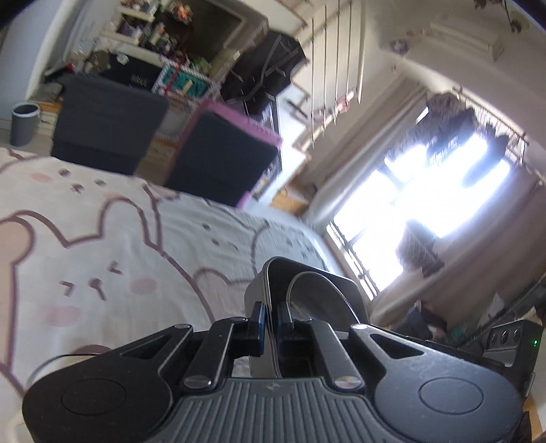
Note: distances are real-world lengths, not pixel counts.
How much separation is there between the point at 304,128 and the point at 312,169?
1.048 m

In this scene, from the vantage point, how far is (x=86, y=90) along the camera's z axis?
0.512 m

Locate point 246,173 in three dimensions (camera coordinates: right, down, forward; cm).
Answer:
(-11.2, -33.5, 109.7)

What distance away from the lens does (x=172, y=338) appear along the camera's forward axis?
82 mm

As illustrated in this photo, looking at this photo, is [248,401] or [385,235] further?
[385,235]

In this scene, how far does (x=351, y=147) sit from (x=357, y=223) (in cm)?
95.4

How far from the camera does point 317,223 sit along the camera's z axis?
305.3cm

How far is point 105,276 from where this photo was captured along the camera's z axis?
321 mm

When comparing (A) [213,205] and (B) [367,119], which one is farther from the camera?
(B) [367,119]

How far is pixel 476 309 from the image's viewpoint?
1685 mm

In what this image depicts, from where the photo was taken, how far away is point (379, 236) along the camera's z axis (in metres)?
2.749

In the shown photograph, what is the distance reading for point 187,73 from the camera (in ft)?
4.711

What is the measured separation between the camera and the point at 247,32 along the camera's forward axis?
1.449 meters

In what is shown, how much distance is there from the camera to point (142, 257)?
15.45 inches

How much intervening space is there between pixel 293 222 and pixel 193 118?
5.292ft

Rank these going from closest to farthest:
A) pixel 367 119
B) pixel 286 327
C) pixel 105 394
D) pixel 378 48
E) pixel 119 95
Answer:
pixel 105 394 → pixel 286 327 → pixel 119 95 → pixel 378 48 → pixel 367 119

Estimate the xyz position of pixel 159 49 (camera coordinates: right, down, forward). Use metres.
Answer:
(-0.801, -1.431, 1.268)

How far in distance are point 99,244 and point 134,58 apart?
174.3cm

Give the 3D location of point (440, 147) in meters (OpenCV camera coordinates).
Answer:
(1.355, -0.823, 1.616)

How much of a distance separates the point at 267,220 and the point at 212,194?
1.570 ft

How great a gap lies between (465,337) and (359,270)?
1.472m

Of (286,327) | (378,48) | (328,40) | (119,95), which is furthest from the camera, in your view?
(378,48)

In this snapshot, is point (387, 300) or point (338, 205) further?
point (338, 205)
